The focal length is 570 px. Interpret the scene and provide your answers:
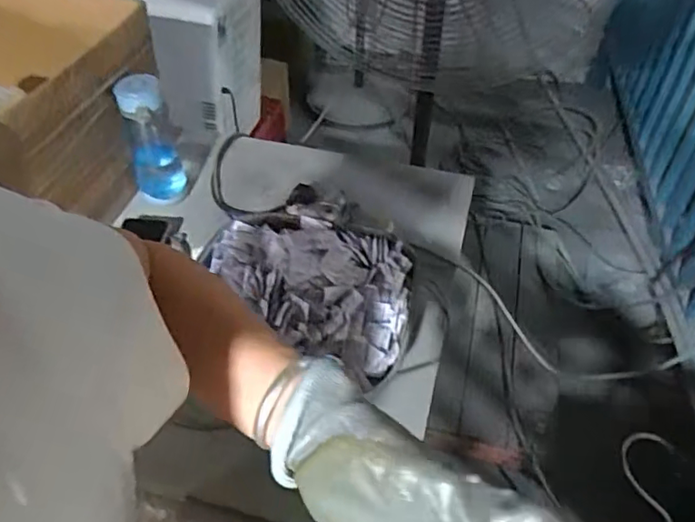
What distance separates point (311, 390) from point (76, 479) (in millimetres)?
123

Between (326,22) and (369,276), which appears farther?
(326,22)

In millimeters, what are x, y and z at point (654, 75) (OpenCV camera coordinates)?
(1194, -722, 2240)

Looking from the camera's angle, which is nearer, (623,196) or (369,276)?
(369,276)

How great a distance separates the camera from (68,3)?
3.358 ft

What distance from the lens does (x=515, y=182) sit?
89.65 inches

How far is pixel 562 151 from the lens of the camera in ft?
7.580

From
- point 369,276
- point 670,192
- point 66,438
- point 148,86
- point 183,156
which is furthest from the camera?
point 670,192

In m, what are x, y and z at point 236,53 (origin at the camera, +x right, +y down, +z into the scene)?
(-0.301, -0.563, 1.557)

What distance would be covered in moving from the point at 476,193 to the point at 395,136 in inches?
20.85

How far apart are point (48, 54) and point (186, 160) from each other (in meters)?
0.311

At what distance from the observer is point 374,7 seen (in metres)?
2.216

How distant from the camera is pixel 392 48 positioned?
8.131ft

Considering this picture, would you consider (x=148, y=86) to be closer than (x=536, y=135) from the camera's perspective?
Yes

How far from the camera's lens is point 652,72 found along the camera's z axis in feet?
7.373

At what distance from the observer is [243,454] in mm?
684

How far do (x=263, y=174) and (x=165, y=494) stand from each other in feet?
2.090

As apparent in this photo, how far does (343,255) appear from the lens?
820 mm

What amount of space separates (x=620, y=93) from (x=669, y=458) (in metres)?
1.667

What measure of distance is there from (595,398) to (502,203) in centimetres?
83.7

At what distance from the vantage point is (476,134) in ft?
8.279

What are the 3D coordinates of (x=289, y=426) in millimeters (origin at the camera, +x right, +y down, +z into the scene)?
(-31, 88, 307)

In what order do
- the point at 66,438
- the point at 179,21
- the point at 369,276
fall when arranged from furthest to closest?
1. the point at 179,21
2. the point at 369,276
3. the point at 66,438
